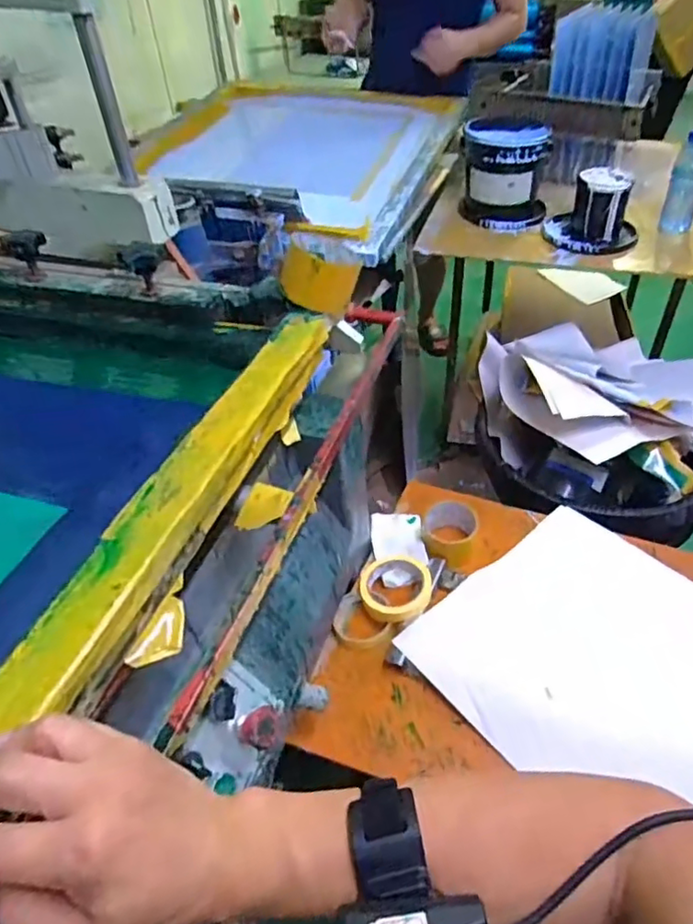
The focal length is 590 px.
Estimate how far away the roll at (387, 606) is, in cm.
84.7
